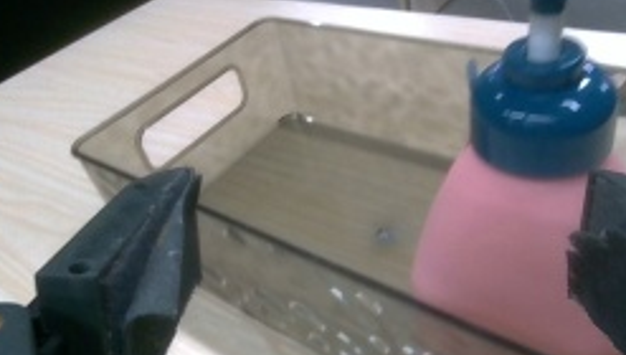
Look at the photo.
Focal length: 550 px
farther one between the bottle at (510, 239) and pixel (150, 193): the bottle at (510, 239)
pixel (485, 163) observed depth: 15 centimetres
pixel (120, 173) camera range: 25 centimetres
